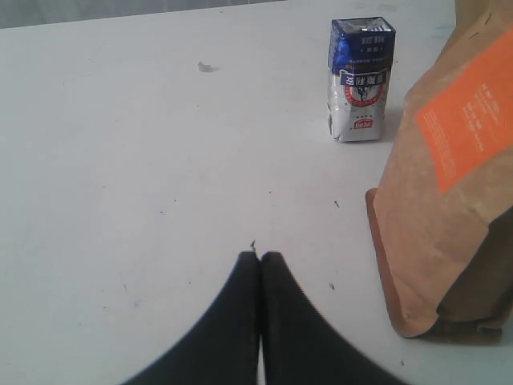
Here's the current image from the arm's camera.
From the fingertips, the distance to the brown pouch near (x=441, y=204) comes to 115 millimeters.
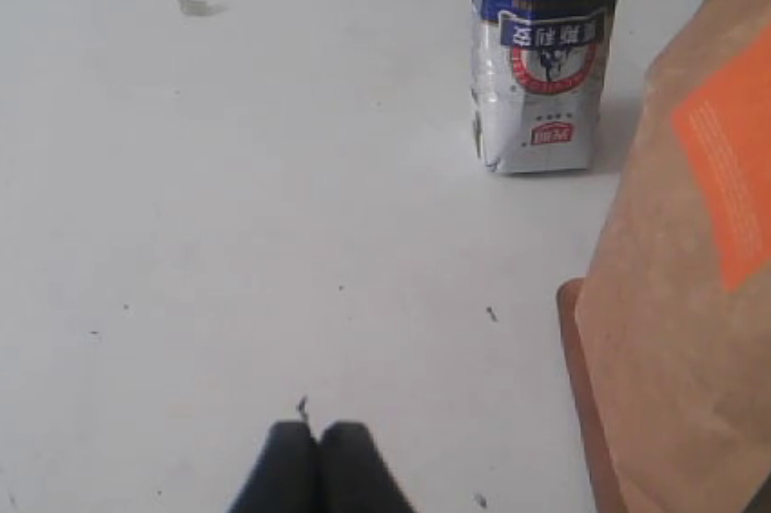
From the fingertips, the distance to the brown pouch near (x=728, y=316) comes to 115 millimeters.
